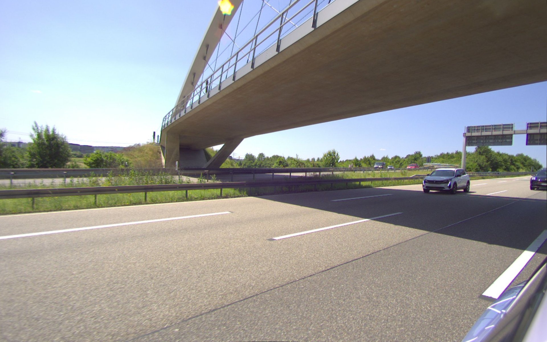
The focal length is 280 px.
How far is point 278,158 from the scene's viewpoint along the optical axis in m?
48.0

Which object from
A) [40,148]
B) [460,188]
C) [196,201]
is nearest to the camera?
[196,201]

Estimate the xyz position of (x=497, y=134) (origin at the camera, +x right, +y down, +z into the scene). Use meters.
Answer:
(38.97, -5.42, 48.42)

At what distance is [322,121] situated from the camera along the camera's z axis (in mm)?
26135

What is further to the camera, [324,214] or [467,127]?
[467,127]

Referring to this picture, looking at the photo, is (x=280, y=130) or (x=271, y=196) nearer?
(x=271, y=196)

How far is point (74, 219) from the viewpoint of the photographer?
844 cm

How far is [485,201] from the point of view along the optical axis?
13.1 metres

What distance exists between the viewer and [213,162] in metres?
46.6

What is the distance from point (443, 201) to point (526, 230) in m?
6.80

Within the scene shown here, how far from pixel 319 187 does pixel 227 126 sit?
14.6m

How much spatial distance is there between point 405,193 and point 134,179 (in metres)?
16.2

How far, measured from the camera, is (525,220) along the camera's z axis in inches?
329

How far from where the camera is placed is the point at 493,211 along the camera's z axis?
10.2 metres

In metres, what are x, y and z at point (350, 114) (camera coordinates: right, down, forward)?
(6.36, -4.01, 22.23)

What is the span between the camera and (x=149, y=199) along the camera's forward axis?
43.3 ft

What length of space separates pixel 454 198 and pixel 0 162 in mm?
33750

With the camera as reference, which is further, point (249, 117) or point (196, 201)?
point (249, 117)

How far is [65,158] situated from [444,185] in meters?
32.0

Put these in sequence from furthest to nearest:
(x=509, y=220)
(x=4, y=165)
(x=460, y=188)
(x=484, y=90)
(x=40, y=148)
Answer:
1. (x=40, y=148)
2. (x=4, y=165)
3. (x=460, y=188)
4. (x=484, y=90)
5. (x=509, y=220)

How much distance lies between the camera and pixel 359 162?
7140 cm

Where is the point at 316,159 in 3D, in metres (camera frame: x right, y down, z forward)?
(9.71, -1.61, 58.34)

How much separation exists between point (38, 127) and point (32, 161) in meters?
2.98
